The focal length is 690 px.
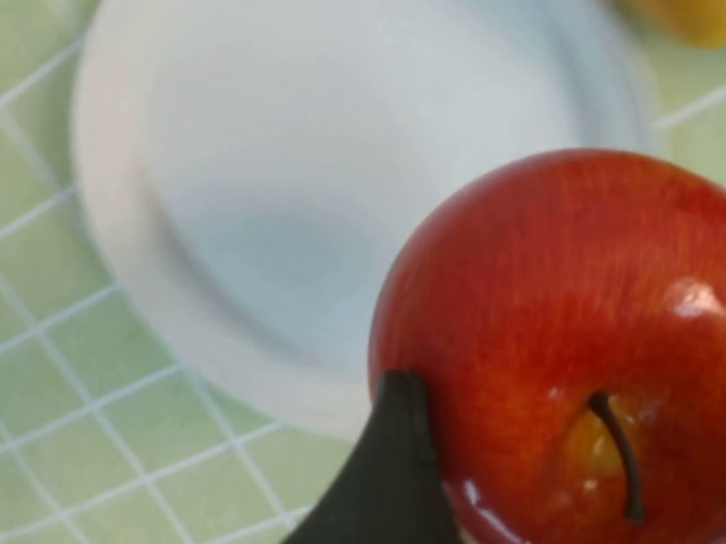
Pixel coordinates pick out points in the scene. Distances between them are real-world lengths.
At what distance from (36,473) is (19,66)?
176mm

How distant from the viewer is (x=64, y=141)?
259 mm

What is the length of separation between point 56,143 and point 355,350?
0.137 m

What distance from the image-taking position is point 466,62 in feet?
0.720

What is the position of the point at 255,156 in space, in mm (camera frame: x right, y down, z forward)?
(-36, -46, 243)

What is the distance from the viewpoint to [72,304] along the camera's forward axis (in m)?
0.281

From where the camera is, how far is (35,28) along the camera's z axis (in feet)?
0.814

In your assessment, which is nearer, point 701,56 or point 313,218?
point 701,56

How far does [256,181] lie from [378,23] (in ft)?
0.223

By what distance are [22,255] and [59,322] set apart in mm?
30

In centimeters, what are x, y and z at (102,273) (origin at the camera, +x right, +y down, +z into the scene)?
(-10.1, -0.5, 27.3)

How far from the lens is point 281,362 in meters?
0.261

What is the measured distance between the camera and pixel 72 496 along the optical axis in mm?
312

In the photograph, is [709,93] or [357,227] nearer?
[709,93]

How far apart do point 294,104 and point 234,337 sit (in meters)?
0.089

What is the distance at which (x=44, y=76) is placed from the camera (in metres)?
0.253

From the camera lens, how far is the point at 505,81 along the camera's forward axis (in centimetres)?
21.8

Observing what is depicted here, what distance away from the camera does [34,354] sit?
0.292 meters

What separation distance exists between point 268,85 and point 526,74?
85 mm

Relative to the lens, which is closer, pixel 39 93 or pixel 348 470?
pixel 348 470

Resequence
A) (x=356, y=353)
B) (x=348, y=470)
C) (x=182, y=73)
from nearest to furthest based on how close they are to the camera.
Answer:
(x=348, y=470) → (x=182, y=73) → (x=356, y=353)

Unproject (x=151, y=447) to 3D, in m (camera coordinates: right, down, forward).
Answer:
(-0.088, 0.068, 0.295)

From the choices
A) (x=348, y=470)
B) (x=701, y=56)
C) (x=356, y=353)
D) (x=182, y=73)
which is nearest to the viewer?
(x=348, y=470)
